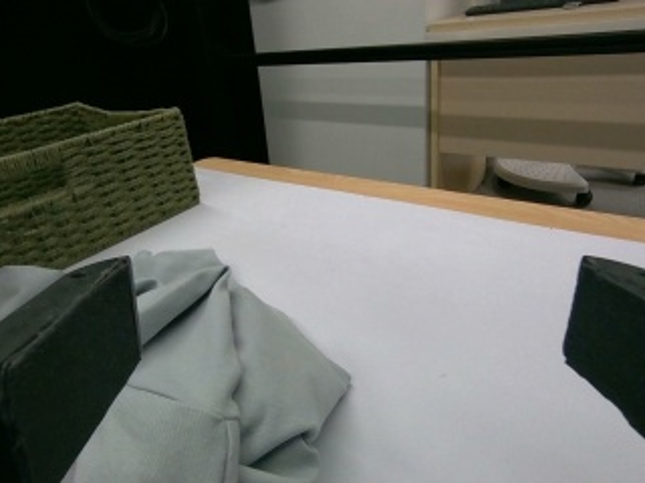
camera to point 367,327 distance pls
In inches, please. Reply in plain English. Point 367,327 is at a depth of 12.0 inches.
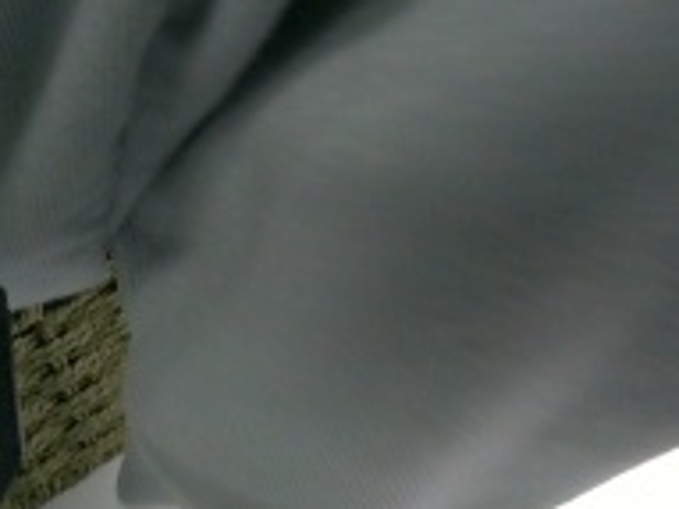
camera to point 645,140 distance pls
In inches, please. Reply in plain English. Point 645,140 is at a depth of 2.7 inches.
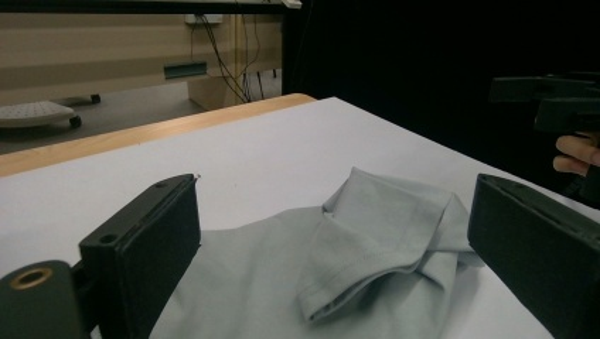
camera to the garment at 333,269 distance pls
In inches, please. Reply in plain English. The garment at 333,269 is at a depth of 8.0 inches.
